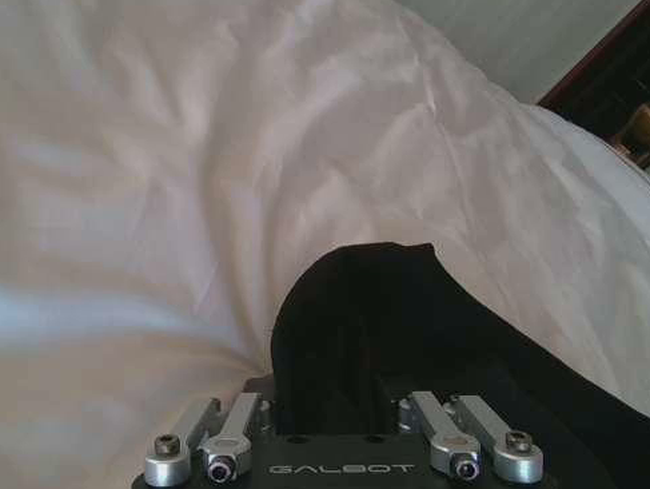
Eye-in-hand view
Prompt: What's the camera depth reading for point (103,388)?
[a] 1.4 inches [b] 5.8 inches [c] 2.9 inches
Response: [b] 5.8 inches

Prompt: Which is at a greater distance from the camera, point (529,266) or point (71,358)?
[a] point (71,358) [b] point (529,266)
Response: [b] point (529,266)

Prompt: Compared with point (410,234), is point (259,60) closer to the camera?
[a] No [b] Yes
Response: [a] No

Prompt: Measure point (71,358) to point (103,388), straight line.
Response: 0.5 inches

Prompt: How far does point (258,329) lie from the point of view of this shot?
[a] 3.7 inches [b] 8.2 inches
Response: [b] 8.2 inches

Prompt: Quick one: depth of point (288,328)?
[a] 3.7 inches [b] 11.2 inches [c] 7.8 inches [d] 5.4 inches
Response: [c] 7.8 inches

